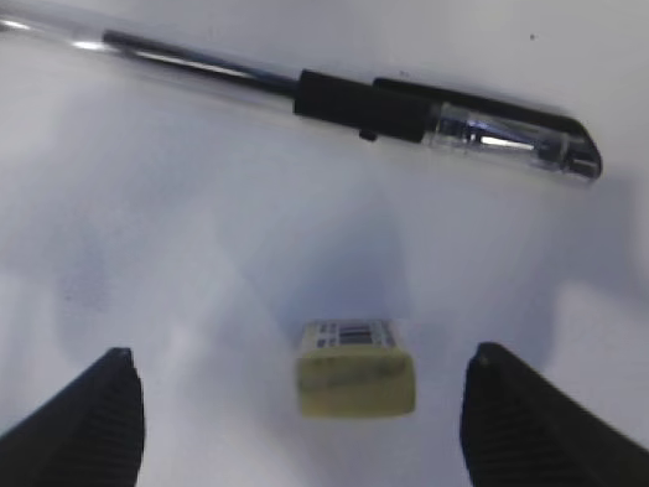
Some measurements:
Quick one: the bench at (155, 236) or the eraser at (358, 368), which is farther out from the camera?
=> the bench
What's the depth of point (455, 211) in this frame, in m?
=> approximately 0.144 m
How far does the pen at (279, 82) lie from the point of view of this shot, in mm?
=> approximately 140 mm
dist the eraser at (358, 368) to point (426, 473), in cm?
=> approximately 5.0 cm
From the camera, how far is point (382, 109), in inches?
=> approximately 5.3 in
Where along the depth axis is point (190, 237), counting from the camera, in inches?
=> approximately 5.8 in
